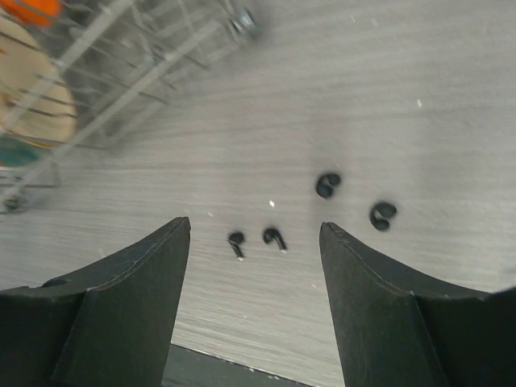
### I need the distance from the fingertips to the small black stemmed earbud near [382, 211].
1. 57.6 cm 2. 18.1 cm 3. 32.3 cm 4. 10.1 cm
2

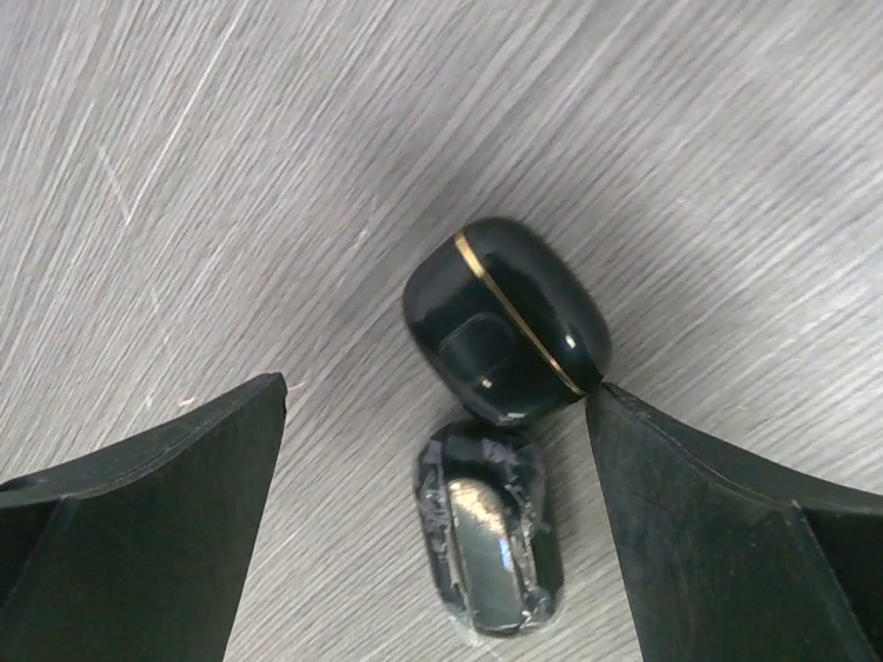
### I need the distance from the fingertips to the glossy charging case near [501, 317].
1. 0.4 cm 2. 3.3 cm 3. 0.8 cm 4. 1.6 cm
2

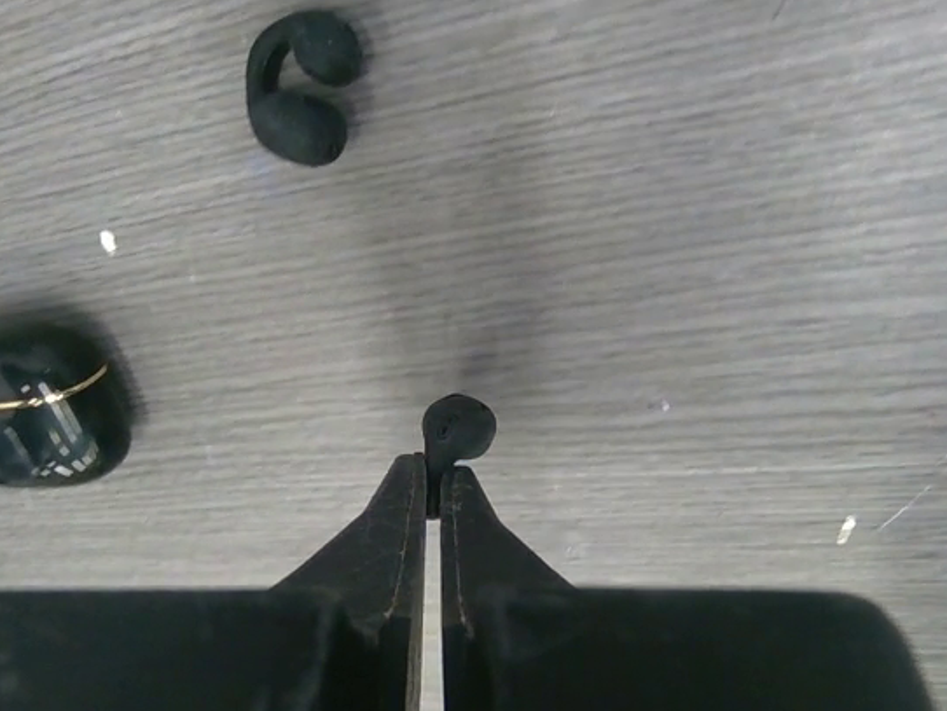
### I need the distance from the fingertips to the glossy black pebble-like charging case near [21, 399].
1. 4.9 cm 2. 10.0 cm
2

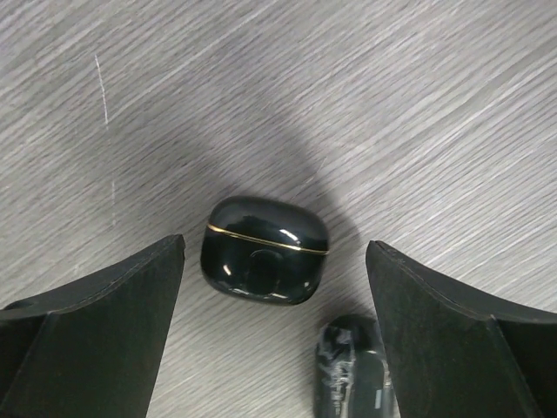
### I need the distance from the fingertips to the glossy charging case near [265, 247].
1.1 cm.

